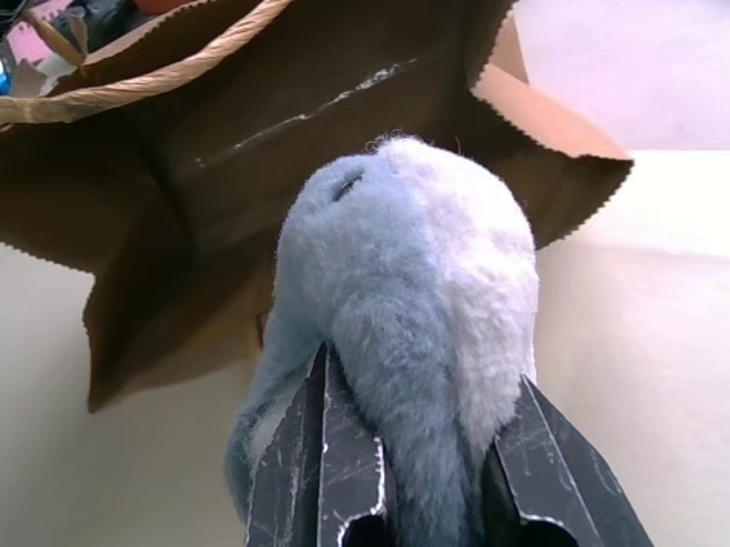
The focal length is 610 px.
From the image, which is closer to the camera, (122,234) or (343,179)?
(343,179)

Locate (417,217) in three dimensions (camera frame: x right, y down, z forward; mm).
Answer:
(7, -7, 78)

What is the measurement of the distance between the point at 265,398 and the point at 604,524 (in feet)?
0.206

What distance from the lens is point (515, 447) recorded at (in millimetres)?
64

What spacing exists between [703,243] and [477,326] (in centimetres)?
18.0

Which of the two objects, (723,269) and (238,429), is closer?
(238,429)

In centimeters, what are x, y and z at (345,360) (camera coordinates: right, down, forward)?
(-0.2, 1.1, 7.4)

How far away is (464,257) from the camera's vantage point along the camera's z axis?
7.5 cm

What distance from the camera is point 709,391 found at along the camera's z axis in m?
0.182

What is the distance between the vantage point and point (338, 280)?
80 mm

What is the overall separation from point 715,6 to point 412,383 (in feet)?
1.019

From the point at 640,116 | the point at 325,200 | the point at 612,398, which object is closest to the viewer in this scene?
the point at 325,200

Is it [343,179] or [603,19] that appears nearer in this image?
[343,179]

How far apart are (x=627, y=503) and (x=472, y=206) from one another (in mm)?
40

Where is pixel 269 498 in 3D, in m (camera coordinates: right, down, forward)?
(-0.010, 0.023, 0.061)

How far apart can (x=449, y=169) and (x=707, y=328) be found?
0.149 metres

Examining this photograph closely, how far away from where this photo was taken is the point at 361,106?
22.7cm

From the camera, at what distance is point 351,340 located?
0.241ft

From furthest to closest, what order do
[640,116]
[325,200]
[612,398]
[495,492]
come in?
[640,116], [612,398], [325,200], [495,492]

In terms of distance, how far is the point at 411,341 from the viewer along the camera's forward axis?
69 millimetres

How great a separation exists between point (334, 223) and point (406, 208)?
0.43 inches

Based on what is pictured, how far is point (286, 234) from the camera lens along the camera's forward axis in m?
0.095

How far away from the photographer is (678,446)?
0.175 metres
